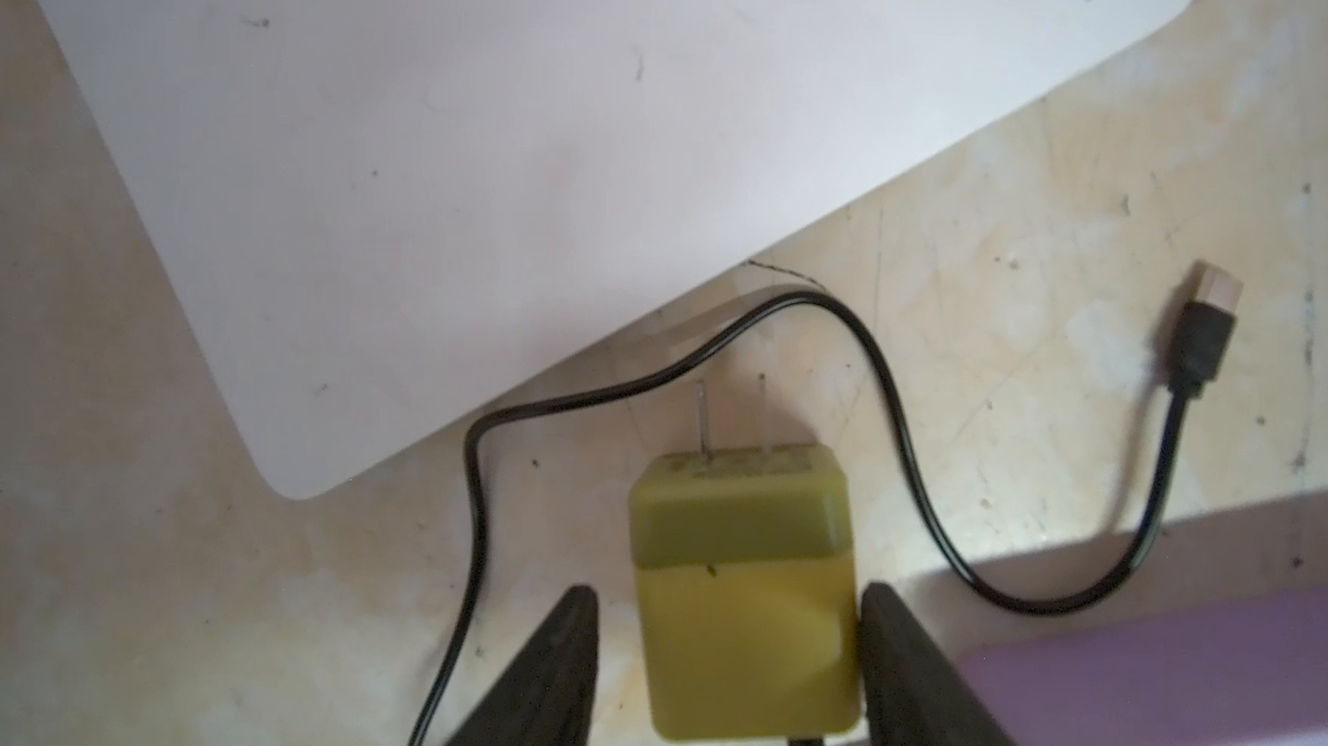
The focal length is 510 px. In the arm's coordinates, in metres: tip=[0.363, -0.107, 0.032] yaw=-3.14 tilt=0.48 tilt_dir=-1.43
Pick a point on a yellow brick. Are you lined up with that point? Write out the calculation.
Yellow brick: at (744, 582)
Where the gripper would land: (721, 613)
Error right in the image ~ 0.004 m
Error up in the image ~ 0.009 m
Image right, in the arm's axes = (cos(yaw), sin(yaw)) = (cos(-3.14), sin(-3.14)) = (-1.000, -0.002)
Image up, in the arm's axes = (-sin(yaw), cos(yaw)) = (0.002, -1.000)
Move = error right * image right + error up * image up = 0.004 * (-1.000, -0.002) + 0.009 * (0.002, -1.000) = (-0.004, -0.009) m
New position = tip + move = (0.363, -0.107) + (-0.004, -0.009) = (0.359, -0.116) m
Length of the move = sqrt((-0.004)**2 + (-0.009)**2) = 0.010 m
Lined up (within 0.02 m)? 0.010 < 0.02, so yes
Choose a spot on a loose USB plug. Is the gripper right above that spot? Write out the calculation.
Loose USB plug: at (1206, 321)
Where the gripper would land: (721, 613)
Error right in the image ~ 0.098 m
Error up in the image ~ 0.051 m
Image right, in the arm's axes = (cos(yaw), sin(yaw)) = (cos(-3.14), sin(-3.14)) = (-1.000, -0.002)
Image up, in the arm's axes = (-sin(yaw), cos(yaw)) = (0.002, -1.000)
Move = error right * image right + error up * image up = 0.098 * (-1.000, -0.002) + 0.051 * (0.002, -1.000) = (-0.098, -0.051) m
New position = tip + move = (0.363, -0.107) + (-0.098, -0.051) = (0.265, -0.158) m
Length of the move = sqrt((-0.098)**2 + (-0.051)**2) = 0.110 m
Lined up (within 0.02 m)? 0.110 >= 0.02, so no
